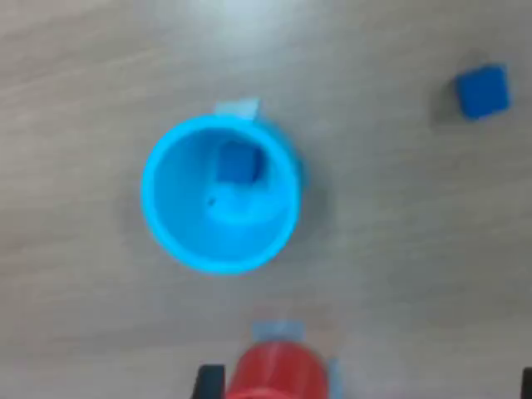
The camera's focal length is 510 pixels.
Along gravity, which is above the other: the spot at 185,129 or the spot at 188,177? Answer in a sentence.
Of the spot at 185,129 and the spot at 188,177, the spot at 185,129 is higher.
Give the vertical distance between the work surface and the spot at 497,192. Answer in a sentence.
Measured up from the work surface, the spot at 497,192 is at 0 mm.
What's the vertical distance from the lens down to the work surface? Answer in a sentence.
The lens's height over the work surface is 362 mm.
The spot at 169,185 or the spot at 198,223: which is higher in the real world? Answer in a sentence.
The one that's higher is the spot at 169,185.
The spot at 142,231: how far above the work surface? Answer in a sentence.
Relative to the work surface, the height of the spot at 142,231 is 0 mm.
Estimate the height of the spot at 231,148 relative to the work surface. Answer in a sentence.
Relative to the work surface, the height of the spot at 231,148 is 31 mm.
